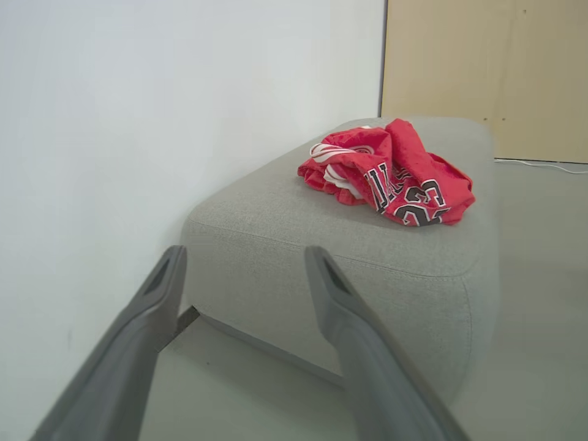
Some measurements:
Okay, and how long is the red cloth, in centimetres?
24.2 cm

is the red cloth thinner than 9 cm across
no

